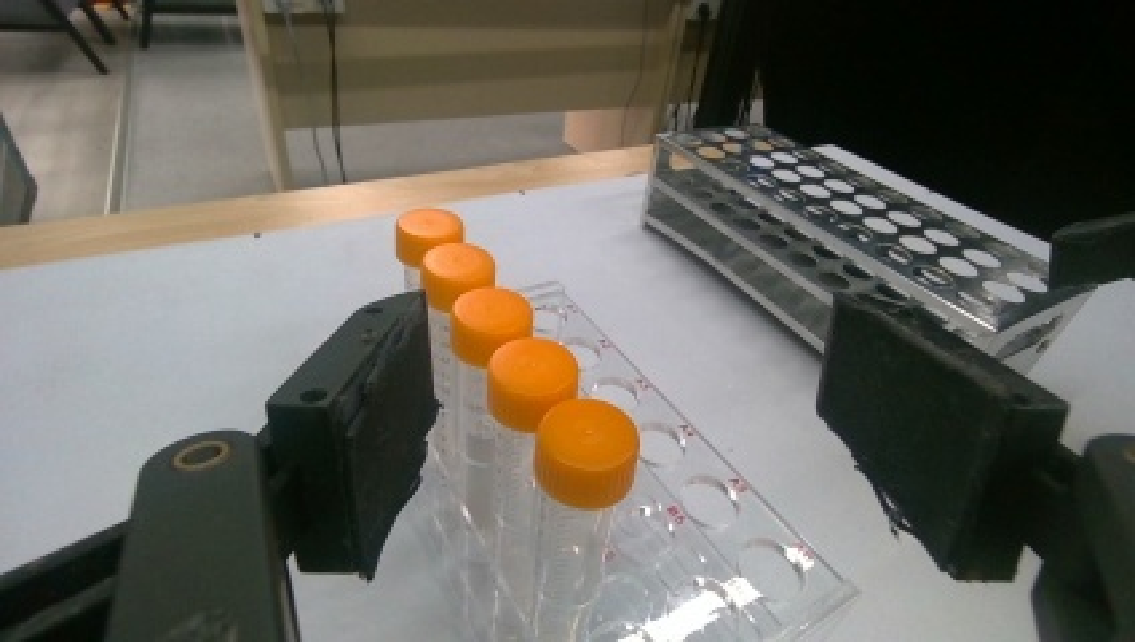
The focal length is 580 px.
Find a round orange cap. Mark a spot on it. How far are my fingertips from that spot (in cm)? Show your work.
Where the fingertips would meet: pixel (618, 331), depth: about 11.2 cm
Round orange cap: pixel (426, 228), depth: about 17.5 cm
Ahead = object depth - fingertip depth = 17.5 - 11.2 = 6.3 cm
Right of the fingertips: about -5.2 cm
Down from the fingertips: about -3.0 cm
Straight-line distance = sqrt(ahead^2 + right^2 + down^2) = sqrt(6.3^2 + (-5.2)^2 + (-3.0)^2) = 8.7 cm
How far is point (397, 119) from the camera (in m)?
1.516
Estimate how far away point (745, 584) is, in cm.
15.0
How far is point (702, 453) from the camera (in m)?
0.183
